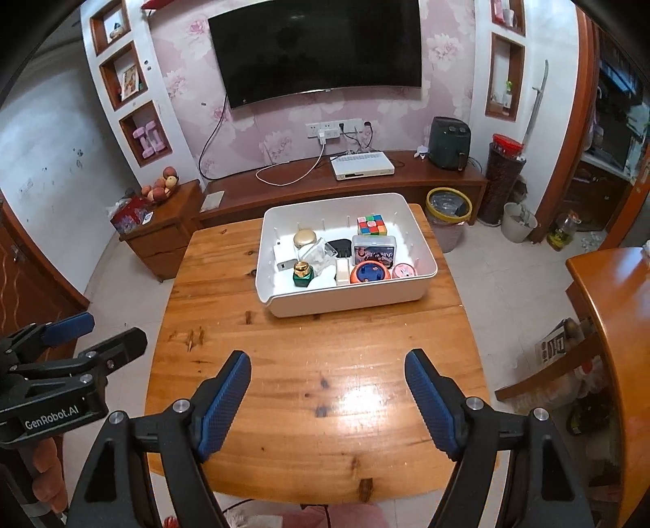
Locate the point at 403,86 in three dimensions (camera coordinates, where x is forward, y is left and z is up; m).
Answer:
(1.006, -0.410, 1.109)

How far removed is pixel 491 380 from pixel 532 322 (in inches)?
17.81

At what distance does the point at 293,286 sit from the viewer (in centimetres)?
50.4

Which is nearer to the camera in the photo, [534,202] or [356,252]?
[356,252]

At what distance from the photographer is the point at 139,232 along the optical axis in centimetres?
108.6

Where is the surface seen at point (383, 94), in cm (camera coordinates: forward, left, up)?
(109.8, -31.4, 110.6)

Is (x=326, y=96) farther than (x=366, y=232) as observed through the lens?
Yes

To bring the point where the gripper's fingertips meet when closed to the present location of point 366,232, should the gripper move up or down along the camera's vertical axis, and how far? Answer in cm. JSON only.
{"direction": "up", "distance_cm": 14.8}

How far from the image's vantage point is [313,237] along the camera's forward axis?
0.56 meters

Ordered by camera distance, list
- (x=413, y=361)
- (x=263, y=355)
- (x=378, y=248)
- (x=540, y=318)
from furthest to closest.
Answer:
(x=540, y=318), (x=378, y=248), (x=263, y=355), (x=413, y=361)

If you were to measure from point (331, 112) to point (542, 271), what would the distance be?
165.1 centimetres

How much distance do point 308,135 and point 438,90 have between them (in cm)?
85.9

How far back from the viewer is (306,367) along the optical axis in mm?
408

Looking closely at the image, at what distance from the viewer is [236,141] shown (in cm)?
126.3

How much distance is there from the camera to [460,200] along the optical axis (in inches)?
46.77

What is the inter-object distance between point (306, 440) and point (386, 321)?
0.25m

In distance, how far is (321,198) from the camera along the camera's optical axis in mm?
1256

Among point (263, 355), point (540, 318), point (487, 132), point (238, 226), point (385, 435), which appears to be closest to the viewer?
point (385, 435)

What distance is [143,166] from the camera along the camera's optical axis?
1.13m

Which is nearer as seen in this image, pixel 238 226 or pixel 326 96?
pixel 238 226

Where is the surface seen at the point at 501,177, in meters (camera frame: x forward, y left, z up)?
(1.135, -1.039, 0.660)

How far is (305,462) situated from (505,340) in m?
1.15

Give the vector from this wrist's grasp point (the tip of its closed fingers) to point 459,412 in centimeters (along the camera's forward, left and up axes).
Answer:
(-5.8, -4.5, -0.7)

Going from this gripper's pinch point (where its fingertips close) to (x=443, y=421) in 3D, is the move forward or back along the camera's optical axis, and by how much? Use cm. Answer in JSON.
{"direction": "back", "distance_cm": 5.7}

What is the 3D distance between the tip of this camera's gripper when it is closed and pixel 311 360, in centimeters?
29.9

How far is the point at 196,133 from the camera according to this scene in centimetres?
114.8

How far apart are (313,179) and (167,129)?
0.95m
